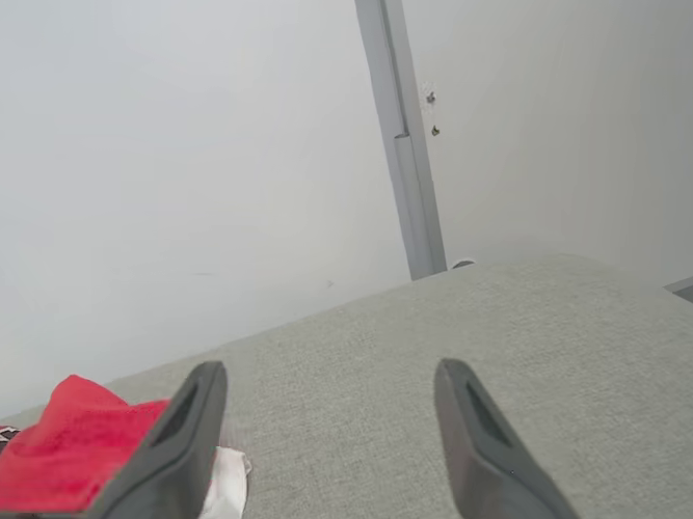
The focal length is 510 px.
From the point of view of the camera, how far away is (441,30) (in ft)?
1.970

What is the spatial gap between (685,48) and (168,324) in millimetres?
744

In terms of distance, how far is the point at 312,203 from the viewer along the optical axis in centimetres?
57.6

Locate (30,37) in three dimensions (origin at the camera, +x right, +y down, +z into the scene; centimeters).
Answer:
(-28.7, -20.2, 45.6)

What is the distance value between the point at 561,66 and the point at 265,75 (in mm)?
375

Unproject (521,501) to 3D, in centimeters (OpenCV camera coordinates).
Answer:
(2.3, 3.3, 6.8)

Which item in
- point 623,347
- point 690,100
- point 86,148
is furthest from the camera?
point 690,100

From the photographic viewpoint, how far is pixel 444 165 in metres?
0.656

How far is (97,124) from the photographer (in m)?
0.493

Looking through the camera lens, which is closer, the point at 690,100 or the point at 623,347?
the point at 623,347

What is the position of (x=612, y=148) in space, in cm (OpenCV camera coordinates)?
(35.7, -14.8, 71.6)

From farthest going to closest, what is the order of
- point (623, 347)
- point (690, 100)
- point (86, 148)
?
point (690, 100)
point (86, 148)
point (623, 347)

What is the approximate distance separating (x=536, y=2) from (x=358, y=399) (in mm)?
540

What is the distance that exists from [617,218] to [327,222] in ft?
1.441

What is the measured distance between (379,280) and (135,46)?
36.2 centimetres

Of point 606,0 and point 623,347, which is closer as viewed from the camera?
point 623,347

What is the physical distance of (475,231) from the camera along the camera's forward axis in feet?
2.285

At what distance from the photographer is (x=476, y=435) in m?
0.079

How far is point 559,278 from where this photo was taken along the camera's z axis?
0.402 m

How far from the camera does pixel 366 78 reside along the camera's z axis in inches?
21.64

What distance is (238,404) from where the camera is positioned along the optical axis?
0.325 meters

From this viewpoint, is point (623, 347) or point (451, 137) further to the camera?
point (451, 137)

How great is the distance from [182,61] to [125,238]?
18.9 centimetres
